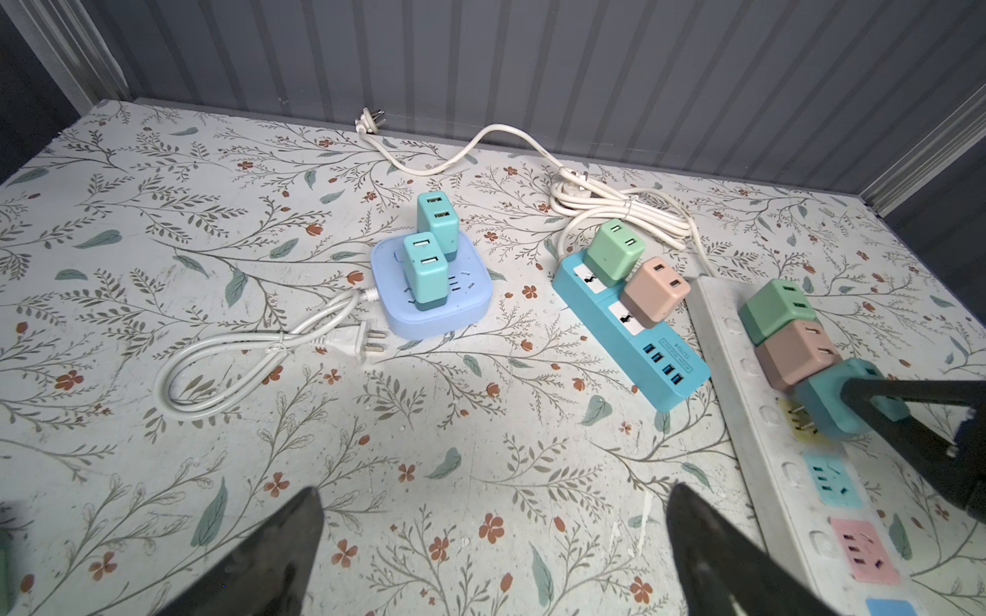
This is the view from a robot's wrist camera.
If things can only be pushed rightward in the camera's view, which of the teal plug at (426, 266) or the green plug at (614, 251) should be pushed to widen the gap between them?

the green plug

If something is placed just left of the green plug at (614, 251) in the picture, is it on the side of the green plug at (614, 251) that faces the teal plug at (426, 266)?

yes

